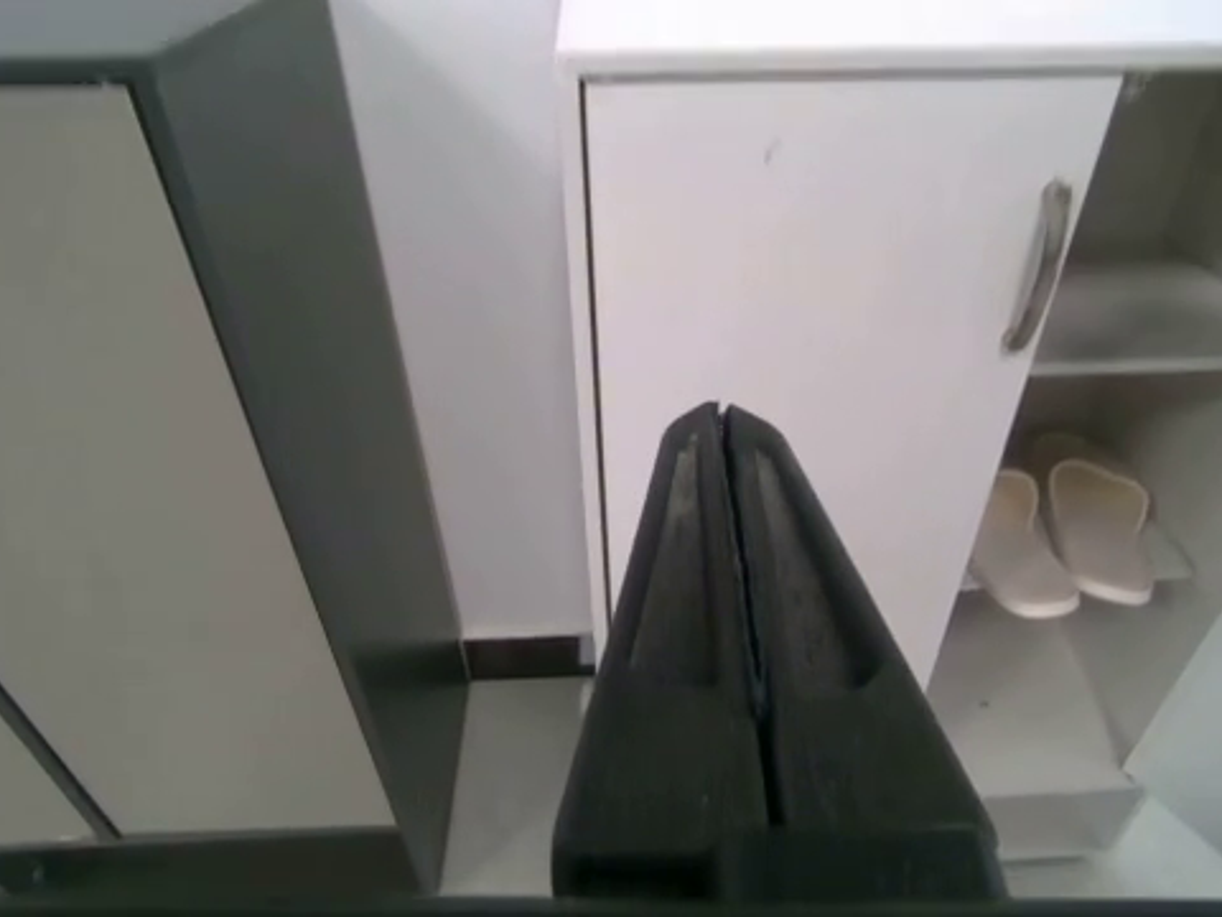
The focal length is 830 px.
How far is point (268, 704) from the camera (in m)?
0.639
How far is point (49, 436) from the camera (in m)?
0.475
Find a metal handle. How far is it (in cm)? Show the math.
Position in the image: (1055, 194)
Endpoints: (1019, 350), (1065, 183)
Apparent span = √((1065 - 1019)² + (350 - 183)²) = 173 px
Physical span ≈ 9.4 cm
Distance from the camera = focal length · physical span / apparent span = 830 · 9.4 / 173 = 45.1 cm
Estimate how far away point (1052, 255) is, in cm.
43.3
